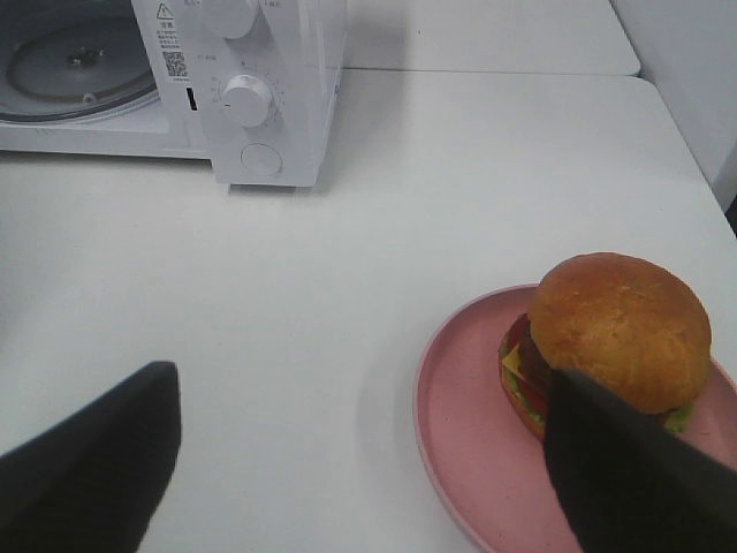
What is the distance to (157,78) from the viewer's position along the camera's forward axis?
17.76 inches

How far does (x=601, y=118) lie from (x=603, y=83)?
6.9 centimetres

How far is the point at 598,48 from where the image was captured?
698mm

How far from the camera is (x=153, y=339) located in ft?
1.380

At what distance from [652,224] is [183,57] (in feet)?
1.322

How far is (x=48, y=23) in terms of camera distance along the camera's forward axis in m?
0.646

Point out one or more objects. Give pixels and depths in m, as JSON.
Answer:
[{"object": "pink plate", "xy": [461, 391], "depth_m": 0.369}, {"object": "burger", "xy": [616, 328], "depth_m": 0.264}]

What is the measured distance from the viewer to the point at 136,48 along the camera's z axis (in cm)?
59.8

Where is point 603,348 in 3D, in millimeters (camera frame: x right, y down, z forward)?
(107, 42, 263)

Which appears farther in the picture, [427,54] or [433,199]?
[427,54]

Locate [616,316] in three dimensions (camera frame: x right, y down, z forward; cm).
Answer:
(11.4, 2.8, 26.6)

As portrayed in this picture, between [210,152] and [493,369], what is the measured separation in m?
0.297

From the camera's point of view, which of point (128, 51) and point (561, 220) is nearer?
point (561, 220)

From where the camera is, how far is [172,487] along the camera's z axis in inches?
13.59

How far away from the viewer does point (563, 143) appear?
0.574 m

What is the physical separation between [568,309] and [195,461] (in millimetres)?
240

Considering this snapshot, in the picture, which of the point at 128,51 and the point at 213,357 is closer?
the point at 213,357

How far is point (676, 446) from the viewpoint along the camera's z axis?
0.089m
